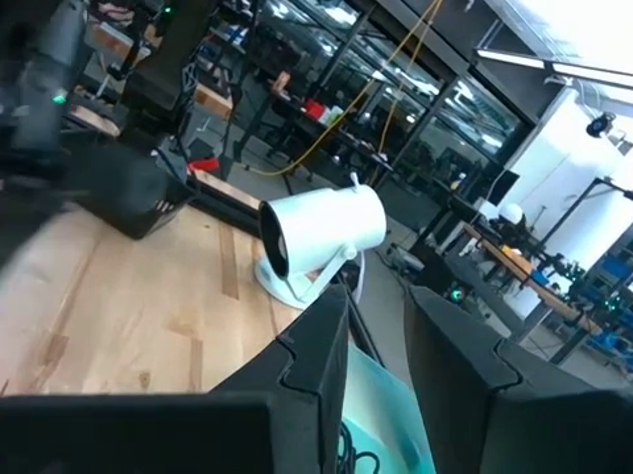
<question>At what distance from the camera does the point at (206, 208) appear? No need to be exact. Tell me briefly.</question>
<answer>Roughly 0.7 m.</answer>
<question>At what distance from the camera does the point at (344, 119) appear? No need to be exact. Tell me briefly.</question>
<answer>Roughly 4.1 m.</answer>
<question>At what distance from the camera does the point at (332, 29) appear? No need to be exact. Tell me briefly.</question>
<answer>Roughly 3.9 m.</answer>
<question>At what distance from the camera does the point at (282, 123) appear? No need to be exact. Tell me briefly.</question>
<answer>Roughly 4.0 m.</answer>
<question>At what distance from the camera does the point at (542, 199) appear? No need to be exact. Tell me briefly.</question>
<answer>Roughly 4.3 m.</answer>
